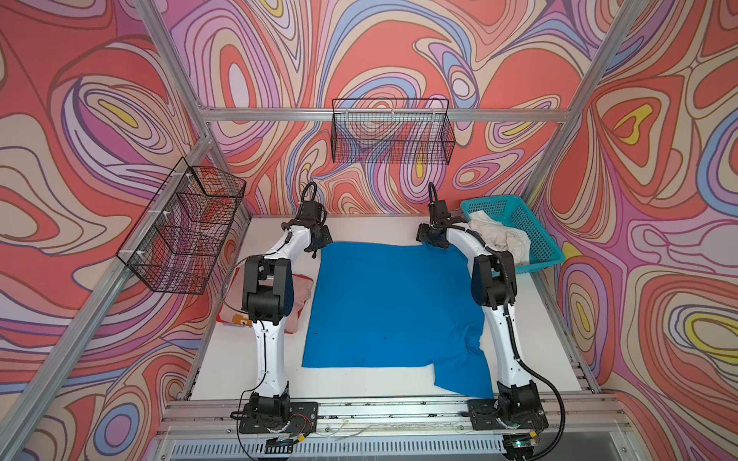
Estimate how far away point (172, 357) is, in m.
0.801
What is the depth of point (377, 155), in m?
1.074
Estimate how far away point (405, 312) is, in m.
0.965
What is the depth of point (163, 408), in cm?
75.1
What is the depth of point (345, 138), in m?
1.023
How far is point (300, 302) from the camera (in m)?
0.932
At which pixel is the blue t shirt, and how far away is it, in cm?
(418, 305), 96.3 cm
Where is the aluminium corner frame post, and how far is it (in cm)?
(222, 156), 103.0 cm
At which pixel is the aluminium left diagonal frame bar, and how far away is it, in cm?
(103, 309), 56.4 cm
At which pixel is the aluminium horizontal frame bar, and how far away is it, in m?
(331, 115), 0.893 m
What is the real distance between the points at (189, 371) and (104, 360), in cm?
30.9
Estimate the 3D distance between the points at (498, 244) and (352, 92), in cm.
77.0
